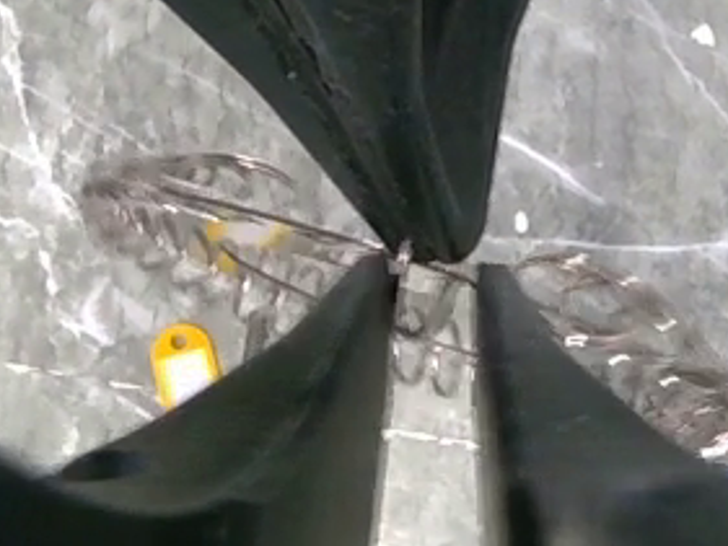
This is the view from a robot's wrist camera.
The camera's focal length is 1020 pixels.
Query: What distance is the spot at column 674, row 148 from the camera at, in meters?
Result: around 0.382m
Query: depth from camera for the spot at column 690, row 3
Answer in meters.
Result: around 0.391m
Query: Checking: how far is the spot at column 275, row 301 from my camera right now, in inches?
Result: around 15.4in
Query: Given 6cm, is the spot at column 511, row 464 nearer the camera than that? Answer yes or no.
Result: no
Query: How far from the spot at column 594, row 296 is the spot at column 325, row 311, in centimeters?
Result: around 27.1cm
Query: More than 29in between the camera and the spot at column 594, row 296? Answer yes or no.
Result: no
